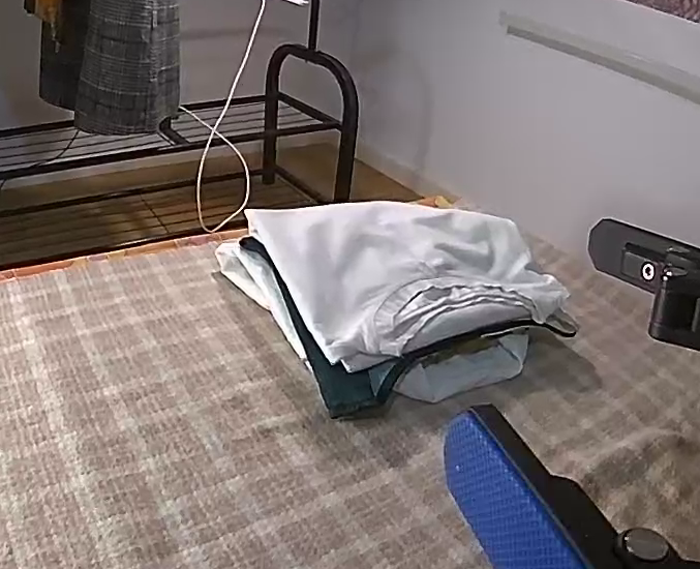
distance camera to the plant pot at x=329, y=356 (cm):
Can't see any plant pot.
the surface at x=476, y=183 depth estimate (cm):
151.9
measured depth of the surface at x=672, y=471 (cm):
44.3
